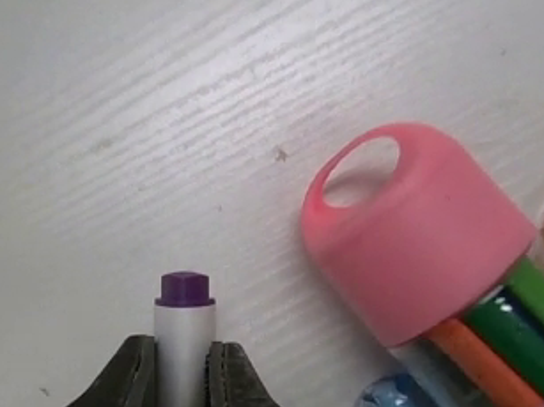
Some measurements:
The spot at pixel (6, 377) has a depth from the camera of 6.7 inches.
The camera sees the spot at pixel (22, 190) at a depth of 6.9 inches.
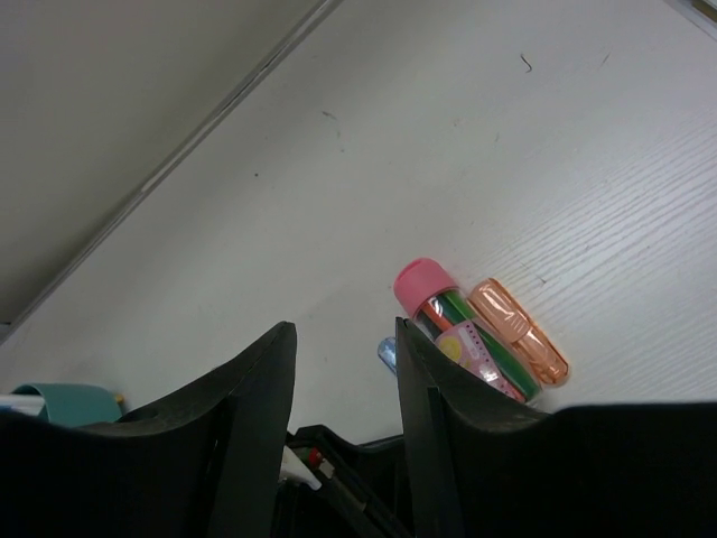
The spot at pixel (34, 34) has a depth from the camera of 16.9 inches.
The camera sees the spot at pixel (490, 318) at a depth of 12.4 inches.
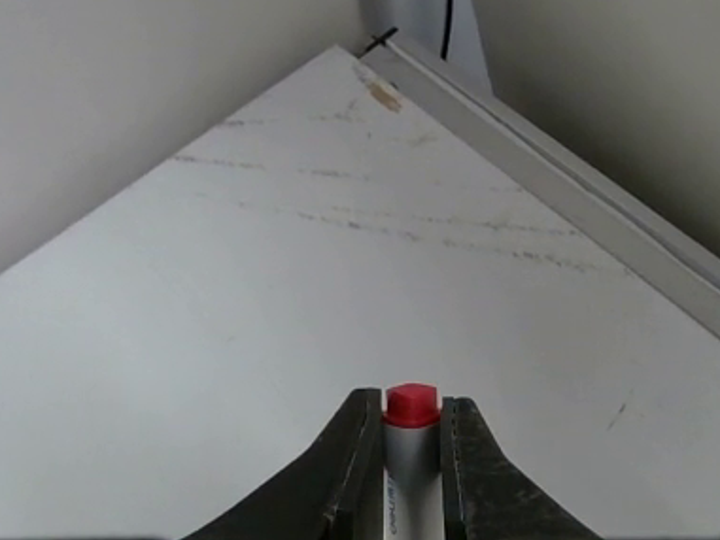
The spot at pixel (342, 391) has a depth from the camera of 14.6 inches.
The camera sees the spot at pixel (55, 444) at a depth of 15.0 inches.
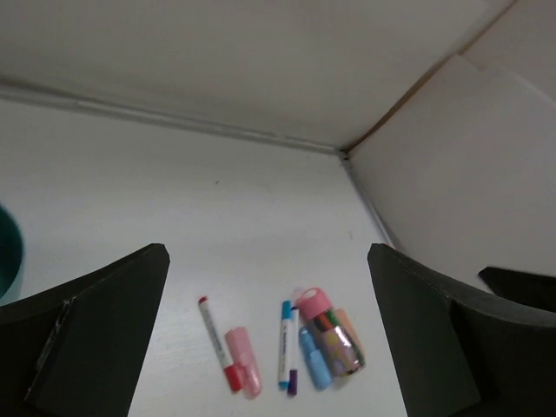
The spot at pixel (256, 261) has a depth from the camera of 21.1 inches.
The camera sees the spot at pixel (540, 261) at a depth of 23.9 inches.
